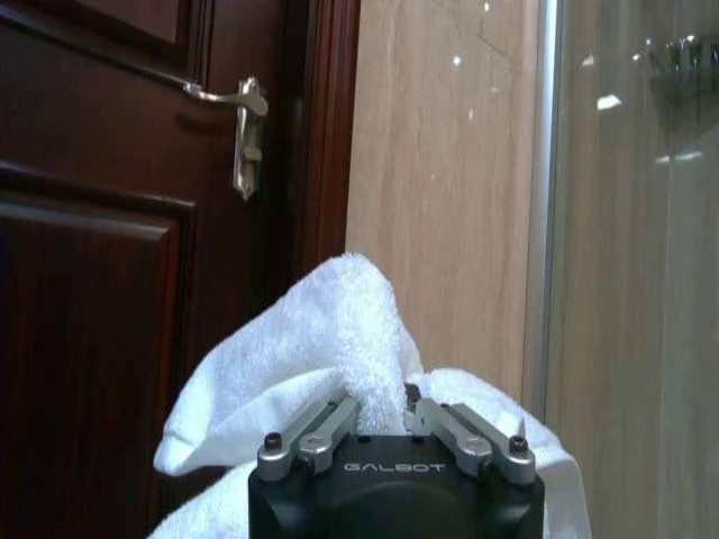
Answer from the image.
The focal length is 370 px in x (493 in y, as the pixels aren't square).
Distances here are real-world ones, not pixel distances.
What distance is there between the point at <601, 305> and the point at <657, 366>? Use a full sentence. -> Measured point to point, the point at <601, 305> and the point at <657, 366> are 43.5 centimetres apart.
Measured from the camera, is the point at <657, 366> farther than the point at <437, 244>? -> yes
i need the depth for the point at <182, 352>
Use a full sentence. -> The range from the camera to the point at <182, 352> is 53.7 centimetres.
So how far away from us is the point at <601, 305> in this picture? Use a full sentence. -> By my estimate, the point at <601, 305> is 103.0 centimetres from the camera.
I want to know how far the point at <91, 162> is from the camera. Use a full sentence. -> The distance between the camera and the point at <91, 162> comes out to 48.0 centimetres.
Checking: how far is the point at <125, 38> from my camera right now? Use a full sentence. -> From the viewpoint of this photo, the point at <125, 38> is 50.1 centimetres away.
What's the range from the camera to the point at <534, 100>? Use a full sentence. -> The point at <534, 100> appears at a camera distance of 83.4 centimetres.
